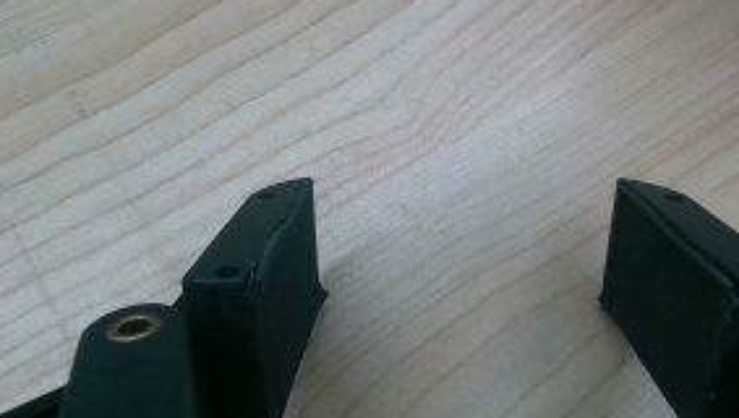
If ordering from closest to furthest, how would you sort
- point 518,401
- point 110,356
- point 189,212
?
point 110,356 → point 518,401 → point 189,212

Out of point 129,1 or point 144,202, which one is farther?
point 129,1

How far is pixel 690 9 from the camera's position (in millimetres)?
137

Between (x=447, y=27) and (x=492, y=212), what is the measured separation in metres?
0.053

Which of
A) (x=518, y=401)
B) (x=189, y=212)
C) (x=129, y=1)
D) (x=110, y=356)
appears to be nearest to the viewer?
(x=110, y=356)

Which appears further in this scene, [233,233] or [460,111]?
[460,111]

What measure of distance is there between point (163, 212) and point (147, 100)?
0.031 metres

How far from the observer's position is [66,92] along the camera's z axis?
0.138 m

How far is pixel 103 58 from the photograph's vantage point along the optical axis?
14.3 centimetres

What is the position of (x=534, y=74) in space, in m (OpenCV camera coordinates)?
(0.039, -0.032, 0.131)

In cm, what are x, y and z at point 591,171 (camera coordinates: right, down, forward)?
(4.7, -0.8, 11.7)

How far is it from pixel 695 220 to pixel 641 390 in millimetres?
36

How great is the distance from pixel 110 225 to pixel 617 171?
10.5 cm

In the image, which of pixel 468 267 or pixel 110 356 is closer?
pixel 110 356

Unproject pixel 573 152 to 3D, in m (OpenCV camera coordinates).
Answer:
(0.044, -0.012, 0.119)

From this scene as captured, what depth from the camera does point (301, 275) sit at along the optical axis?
8.8cm

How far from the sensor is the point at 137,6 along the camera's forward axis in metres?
0.151

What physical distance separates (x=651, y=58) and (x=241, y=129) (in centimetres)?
9.7

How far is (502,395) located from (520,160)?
4.9 centimetres

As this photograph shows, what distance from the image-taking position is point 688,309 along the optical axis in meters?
0.070

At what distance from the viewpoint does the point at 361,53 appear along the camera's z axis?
0.137m

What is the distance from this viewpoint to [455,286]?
0.107 meters

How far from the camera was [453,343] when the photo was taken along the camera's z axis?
0.102m
